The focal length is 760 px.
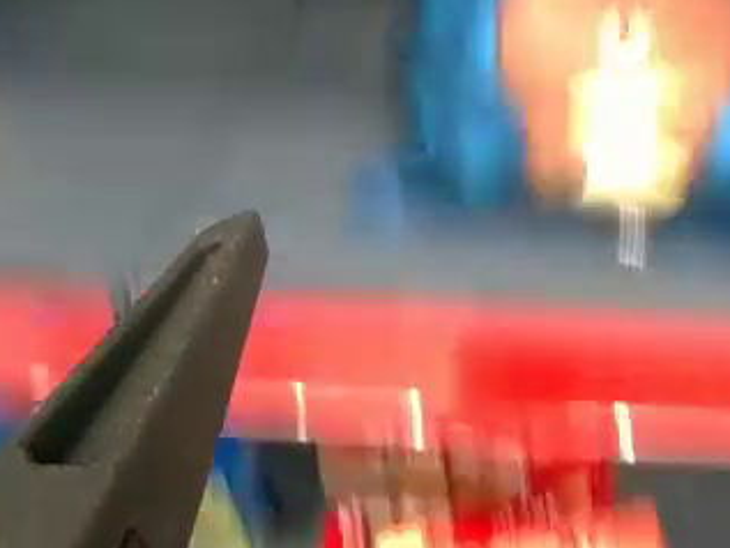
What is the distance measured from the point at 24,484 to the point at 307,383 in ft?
0.696

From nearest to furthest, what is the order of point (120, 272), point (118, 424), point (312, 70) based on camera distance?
point (118, 424)
point (120, 272)
point (312, 70)

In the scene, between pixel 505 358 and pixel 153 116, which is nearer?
pixel 505 358

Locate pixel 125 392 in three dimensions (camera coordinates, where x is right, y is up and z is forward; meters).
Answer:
(-0.026, -0.013, 0.091)

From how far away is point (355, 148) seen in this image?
0.347m

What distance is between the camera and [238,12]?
433 mm

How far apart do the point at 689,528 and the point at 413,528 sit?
257 millimetres

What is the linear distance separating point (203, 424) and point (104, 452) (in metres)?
0.021

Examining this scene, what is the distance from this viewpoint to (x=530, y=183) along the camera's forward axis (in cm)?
27.1

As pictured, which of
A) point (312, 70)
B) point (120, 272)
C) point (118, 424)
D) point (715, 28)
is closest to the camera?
point (118, 424)

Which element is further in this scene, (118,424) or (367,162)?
(367,162)

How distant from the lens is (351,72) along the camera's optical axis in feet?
1.286

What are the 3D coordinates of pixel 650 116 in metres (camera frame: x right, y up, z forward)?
(0.096, 0.054, 0.243)

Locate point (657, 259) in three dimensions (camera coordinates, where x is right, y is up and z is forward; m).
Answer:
(0.111, 0.006, 0.273)

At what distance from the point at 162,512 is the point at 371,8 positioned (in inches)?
15.23

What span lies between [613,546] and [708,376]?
28.8cm

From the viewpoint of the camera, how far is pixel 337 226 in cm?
30.6

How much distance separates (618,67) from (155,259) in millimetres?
185

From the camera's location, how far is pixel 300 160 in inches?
13.49

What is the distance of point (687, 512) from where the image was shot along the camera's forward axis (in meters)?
0.615

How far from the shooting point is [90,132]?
1.217 feet

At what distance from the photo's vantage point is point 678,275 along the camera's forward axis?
26.6cm

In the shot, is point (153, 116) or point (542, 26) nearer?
point (542, 26)
